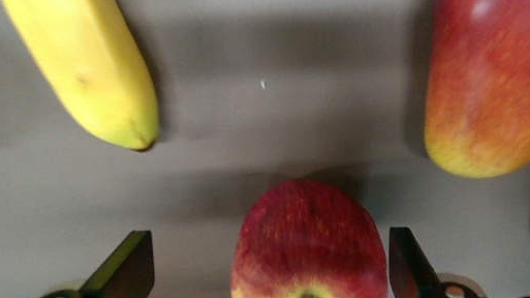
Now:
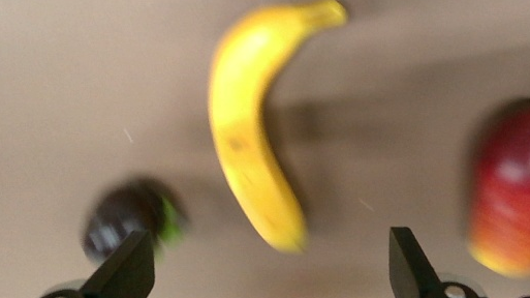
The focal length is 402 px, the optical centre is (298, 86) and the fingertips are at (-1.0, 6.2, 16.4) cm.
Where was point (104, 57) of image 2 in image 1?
out of view
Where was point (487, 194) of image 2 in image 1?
[466, 25]
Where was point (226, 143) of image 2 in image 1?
out of view
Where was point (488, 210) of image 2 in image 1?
[468, 55]
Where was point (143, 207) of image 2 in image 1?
out of view
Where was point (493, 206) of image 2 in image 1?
[477, 45]
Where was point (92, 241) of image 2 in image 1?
out of view
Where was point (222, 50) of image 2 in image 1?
out of view
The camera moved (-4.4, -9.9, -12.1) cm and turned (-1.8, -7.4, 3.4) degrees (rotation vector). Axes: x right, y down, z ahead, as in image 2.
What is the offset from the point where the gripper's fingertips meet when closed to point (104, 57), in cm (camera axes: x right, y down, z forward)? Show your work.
Same point in image 1: out of view, so can't triangulate
Depth ~ 29.3 cm
Right of the camera ~ -14.3 cm
Down from the camera ~ -2.1 cm
From the fingertips = (right, down, depth) - fingertips = (-14.3, -2.1, 29.3) - (-1.0, 6.2, 16.4) = (-13.3, -8.3, 12.9) cm
If I closed now, would that point be between the fingertips? no
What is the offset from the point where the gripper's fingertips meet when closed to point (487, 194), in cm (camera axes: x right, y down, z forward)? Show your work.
Same point in image 1: (466, 25)
Lens distortion: small
With the camera's turn undone = (466, 25) rotated by (1.8, 7.4, -3.4) degrees = (527, -5)
Disparity in y = -5 - 194 = -199 px
Pixels from centre = -5 - 86 = -91 px
Depth = (focal length * move down - pixels from centre * move ahead) / disparity = (402 * (-9.9) - (-91) * (-12.1)) / (-199) = (-3979.8 - 1101.1) / (-199) = -5080.9 / (-199) = 25.5 cm
Right of the camera = (x - centre x) * depth / focal length = (487 - 298) * 25.5 / 402 = 12.0 cm
Down from the camera = (y - centre y) * depth / focal length = (194 - 86) * 25.5 / 402 = 6.9 cm
From the fingertips = (right, down, depth) - fingertips = (12.0, 6.9, 25.5) - (-1.0, 6.2, 16.4) = (13.0, 0.7, 9.1) cm
If I closed now, would that point be between the fingertips? no
